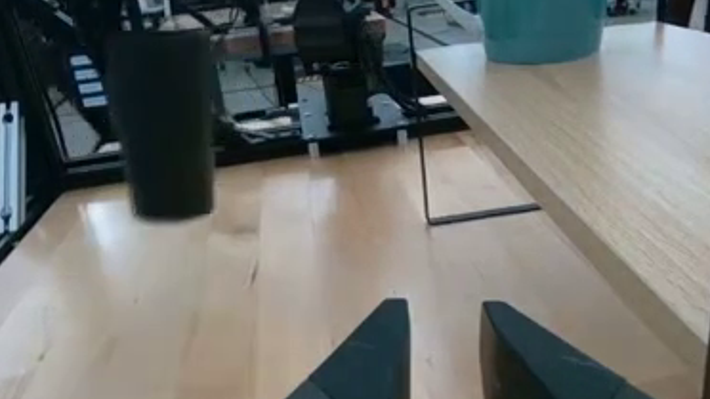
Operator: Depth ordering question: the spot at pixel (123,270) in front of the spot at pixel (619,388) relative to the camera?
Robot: No
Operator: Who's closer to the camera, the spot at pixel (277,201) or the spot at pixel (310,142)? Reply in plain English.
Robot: Of the spot at pixel (277,201) and the spot at pixel (310,142), the camera is closer to the spot at pixel (277,201).
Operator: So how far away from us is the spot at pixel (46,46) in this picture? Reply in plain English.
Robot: The z-distance from the camera to the spot at pixel (46,46) is 69.7 centimetres.
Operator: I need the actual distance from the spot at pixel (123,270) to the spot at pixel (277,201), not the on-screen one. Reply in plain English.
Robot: The spot at pixel (123,270) and the spot at pixel (277,201) sit about 16.3 centimetres from each other.
